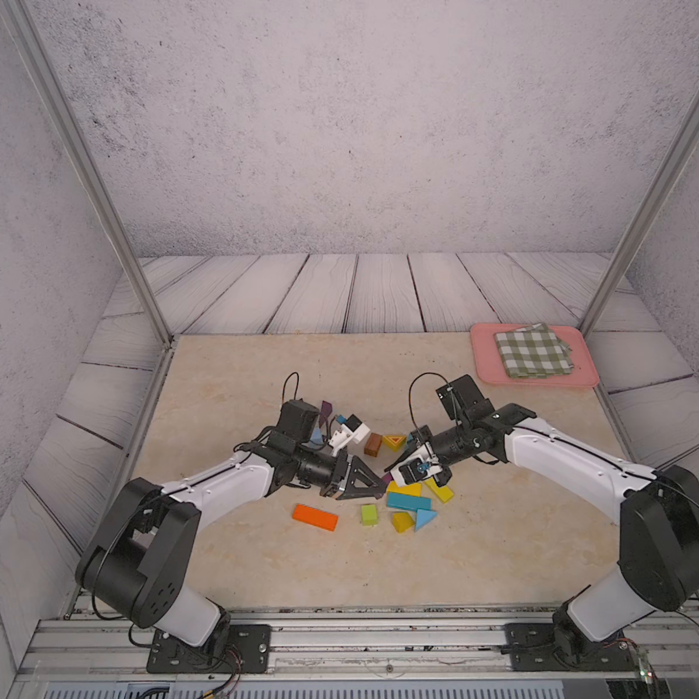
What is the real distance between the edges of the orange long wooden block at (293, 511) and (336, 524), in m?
0.09
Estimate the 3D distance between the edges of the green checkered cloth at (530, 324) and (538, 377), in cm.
17.5
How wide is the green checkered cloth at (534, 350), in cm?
19.1
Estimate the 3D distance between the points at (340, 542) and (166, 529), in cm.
48.1
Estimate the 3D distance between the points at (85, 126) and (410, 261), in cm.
73.8
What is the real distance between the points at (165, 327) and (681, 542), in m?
1.20
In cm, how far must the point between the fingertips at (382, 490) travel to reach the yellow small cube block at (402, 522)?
14.4
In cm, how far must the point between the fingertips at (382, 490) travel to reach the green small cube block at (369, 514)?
13.4
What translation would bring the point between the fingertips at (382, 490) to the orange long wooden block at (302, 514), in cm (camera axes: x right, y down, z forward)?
-15.7, 8.8, 14.3
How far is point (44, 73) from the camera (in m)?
0.77
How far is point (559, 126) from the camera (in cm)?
86.4
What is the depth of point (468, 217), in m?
1.01
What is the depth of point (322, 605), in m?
0.81
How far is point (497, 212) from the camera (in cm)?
99.8
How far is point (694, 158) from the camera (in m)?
0.86
